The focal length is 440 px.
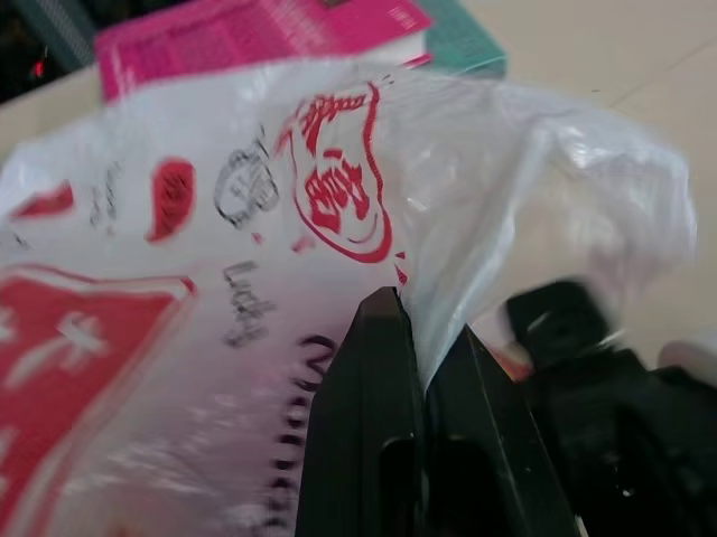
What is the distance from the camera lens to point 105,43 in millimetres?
336

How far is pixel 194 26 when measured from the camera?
332 millimetres

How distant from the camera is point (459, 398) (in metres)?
0.06

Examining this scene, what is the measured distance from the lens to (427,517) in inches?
2.39

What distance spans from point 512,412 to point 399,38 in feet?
0.96

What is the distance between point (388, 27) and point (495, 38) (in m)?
0.12

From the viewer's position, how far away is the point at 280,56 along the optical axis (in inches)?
11.71

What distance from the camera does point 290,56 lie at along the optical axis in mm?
296

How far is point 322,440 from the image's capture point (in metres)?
0.06

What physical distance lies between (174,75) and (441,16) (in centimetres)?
21.2

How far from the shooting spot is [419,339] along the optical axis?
0.07 metres

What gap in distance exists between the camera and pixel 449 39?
0.34 m

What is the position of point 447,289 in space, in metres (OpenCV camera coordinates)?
(0.015, 0.003, 0.073)

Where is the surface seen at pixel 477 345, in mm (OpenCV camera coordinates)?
(18, 12, 69)

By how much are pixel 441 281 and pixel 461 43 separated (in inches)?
12.58

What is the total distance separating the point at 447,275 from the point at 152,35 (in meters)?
0.35

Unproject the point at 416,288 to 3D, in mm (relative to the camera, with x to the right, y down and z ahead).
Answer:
(10, 3, 78)
